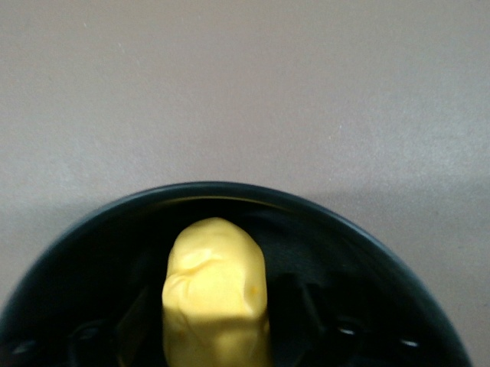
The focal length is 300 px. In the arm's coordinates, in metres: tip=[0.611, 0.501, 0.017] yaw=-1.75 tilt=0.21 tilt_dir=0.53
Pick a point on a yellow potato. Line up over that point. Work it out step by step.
Yellow potato: at (215, 286)
Going straight down, the gripper lands at: (227, 292)
Offset right in the picture ~ 0.004 m
Offset up in the picture ~ 0.017 m
Picture right, in the arm's axes = (cos(yaw), sin(yaw)) = (cos(-1.75), sin(-1.75)) = (-0.178, -0.984)
Picture up, in the arm's axes = (-sin(yaw), cos(yaw)) = (0.984, -0.178)
Move = offset right * picture right + offset up * picture up = 0.004 * (-0.178, -0.984) + 0.017 * (0.984, -0.178) = (0.016, -0.007) m
New position = tip + move = (0.611, 0.501) + (0.016, -0.007) = (0.627, 0.494) m
Length of the move = sqrt(0.016**2 + (-0.007)**2) = 0.017 m
Lined up to begin with (within 0.02 m)? 0.017 < 0.02, so yes
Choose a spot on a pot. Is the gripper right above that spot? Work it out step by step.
Pot: at (83, 260)
Going straight down, the gripper lands at: (227, 292)
Offset right in the picture ~ -0.053 m
Offset up in the picture ~ 0.027 m
Picture right, in the arm's axes = (cos(yaw), sin(yaw)) = (cos(-1.75), sin(-1.75)) = (-0.178, -0.984)
Picture up, in the arm's axes = (-sin(yaw), cos(yaw)) = (0.984, -0.178)
Move = offset right * picture right + offset up * picture up = -0.053 * (-0.178, -0.984) + 0.027 * (0.984, -0.178) = (0.036, 0.047) m
New position = tip + move = (0.611, 0.501) + (0.036, 0.047) = (0.647, 0.548) m
Length of the move = sqrt(0.036**2 + 0.047**2) = 0.059 m
Lined up (within 0.02 m)? 0.059 >= 0.02, so no
